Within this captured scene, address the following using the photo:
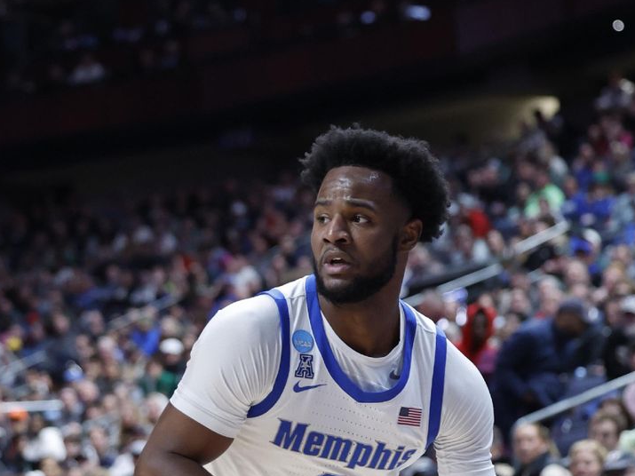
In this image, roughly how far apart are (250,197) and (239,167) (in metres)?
11.2

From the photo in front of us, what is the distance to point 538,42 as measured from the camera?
38441 mm

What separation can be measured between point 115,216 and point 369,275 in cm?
3744

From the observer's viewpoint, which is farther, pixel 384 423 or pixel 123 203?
pixel 123 203

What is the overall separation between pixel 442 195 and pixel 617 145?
63.4 feet

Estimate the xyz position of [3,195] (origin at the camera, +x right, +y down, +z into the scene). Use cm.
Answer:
(-693, -93, 5168)

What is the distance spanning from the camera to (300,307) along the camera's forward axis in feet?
23.1

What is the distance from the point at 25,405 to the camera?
85.8 feet

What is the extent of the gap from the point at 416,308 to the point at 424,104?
23.7m

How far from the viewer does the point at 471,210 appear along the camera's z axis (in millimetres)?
26043

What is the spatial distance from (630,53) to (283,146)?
11653 millimetres

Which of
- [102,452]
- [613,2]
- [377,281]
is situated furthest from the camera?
[613,2]

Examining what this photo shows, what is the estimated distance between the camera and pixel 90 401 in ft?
81.3

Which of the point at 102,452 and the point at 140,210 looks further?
the point at 140,210

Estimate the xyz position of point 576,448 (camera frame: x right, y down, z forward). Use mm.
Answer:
(1405, 1138, 12723)

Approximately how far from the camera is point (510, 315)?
19.1 metres

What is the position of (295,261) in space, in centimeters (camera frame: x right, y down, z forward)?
(-28, 30, 2969)

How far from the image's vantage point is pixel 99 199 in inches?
1961

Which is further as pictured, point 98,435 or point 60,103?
point 60,103

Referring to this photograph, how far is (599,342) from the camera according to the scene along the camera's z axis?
16243 millimetres

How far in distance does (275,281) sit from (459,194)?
3.14 m

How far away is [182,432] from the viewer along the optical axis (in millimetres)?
6449

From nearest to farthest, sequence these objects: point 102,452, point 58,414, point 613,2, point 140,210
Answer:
point 102,452, point 58,414, point 613,2, point 140,210
